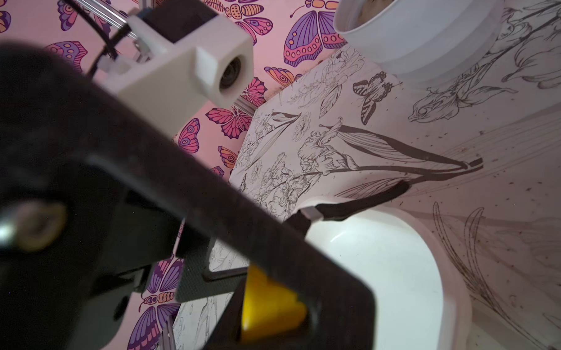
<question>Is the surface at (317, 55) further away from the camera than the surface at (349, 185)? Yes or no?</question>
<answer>Yes</answer>
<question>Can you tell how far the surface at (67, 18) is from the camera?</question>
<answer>56.3 cm</answer>
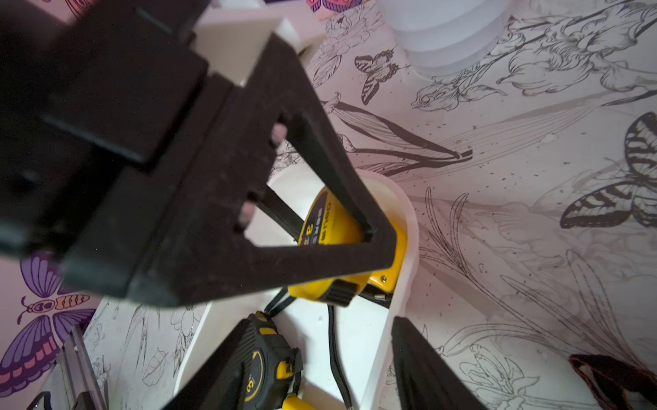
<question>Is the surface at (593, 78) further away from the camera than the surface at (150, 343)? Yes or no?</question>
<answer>No</answer>
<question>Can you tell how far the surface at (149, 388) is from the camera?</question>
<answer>32.3 cm</answer>
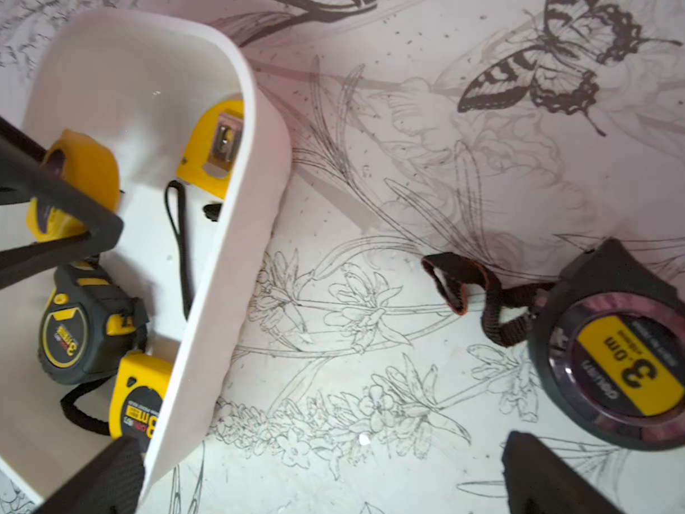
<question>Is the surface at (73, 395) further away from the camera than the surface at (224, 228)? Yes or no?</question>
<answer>Yes</answer>
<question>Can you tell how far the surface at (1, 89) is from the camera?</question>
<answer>32.9 cm</answer>
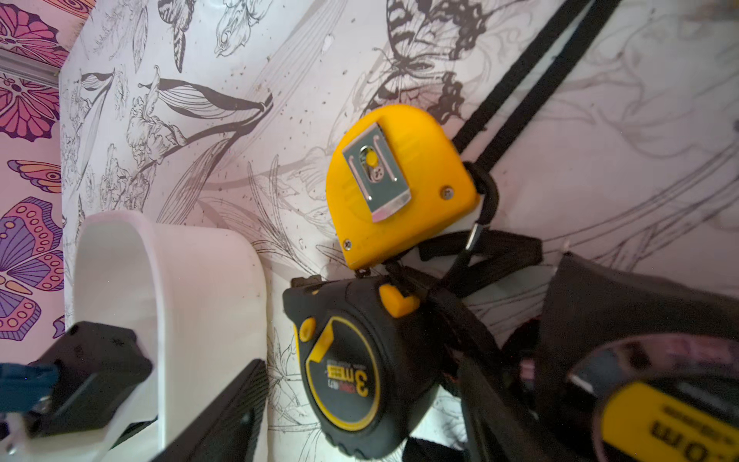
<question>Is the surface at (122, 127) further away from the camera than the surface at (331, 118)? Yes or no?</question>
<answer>Yes</answer>
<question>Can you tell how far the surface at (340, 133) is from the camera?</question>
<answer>14.4 cm</answer>
